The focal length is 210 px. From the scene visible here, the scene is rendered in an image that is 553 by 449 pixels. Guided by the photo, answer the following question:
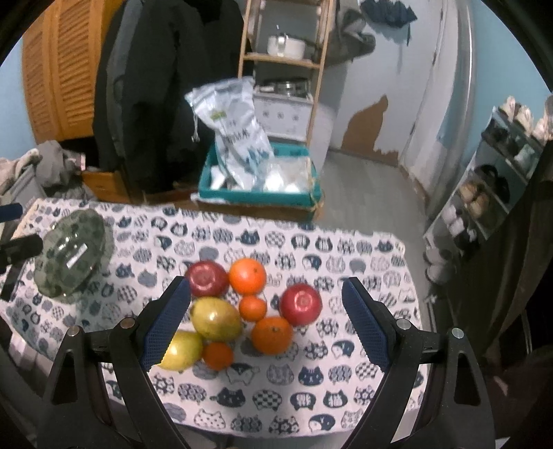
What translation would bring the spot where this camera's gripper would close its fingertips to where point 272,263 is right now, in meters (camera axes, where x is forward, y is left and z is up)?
(0.282, -0.010, -0.042)

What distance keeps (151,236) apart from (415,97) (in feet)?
6.17

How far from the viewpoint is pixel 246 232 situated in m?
0.44

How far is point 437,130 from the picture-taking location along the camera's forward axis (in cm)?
111.7

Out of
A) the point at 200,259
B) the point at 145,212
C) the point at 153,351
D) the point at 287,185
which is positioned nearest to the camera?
the point at 153,351

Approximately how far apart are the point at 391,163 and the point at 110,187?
2.04 meters

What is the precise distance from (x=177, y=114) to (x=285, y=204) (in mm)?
458

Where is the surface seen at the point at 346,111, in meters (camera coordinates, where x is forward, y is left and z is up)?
(1.365, -0.592, 0.845)

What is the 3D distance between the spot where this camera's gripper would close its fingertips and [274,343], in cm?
19.1

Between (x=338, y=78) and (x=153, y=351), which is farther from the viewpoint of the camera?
(x=338, y=78)

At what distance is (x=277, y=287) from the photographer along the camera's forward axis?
381 millimetres

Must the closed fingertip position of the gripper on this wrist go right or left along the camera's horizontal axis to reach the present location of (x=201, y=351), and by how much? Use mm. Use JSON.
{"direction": "left", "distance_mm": 93}

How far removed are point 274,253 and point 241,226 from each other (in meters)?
0.09

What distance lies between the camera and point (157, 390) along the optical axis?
0.20m

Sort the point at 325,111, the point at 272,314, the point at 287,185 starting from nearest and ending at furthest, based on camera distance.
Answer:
the point at 272,314 < the point at 287,185 < the point at 325,111

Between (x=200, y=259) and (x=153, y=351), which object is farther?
(x=200, y=259)

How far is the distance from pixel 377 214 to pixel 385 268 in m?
0.85

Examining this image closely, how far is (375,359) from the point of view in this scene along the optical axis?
0.217ft

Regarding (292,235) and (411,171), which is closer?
(292,235)

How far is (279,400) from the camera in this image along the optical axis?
22.4 cm

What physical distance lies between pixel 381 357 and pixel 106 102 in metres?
0.84

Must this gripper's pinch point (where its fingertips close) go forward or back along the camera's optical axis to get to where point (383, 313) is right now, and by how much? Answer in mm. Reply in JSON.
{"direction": "back", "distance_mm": 52}

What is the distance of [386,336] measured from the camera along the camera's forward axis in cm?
6.4

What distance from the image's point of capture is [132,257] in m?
0.35

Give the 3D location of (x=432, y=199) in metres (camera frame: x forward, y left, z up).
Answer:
(1.134, -1.129, 0.167)

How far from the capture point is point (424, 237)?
1026mm

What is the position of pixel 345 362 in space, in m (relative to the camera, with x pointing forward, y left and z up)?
(0.280, -0.128, -0.230)
